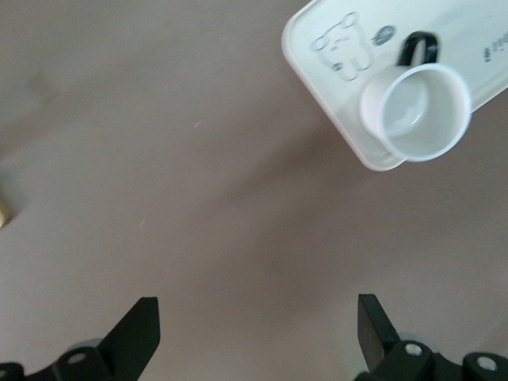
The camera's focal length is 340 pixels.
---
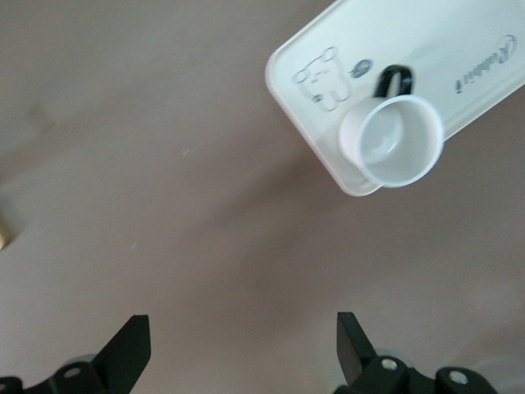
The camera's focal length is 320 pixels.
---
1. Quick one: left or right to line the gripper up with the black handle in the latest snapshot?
right
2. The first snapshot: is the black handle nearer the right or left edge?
right
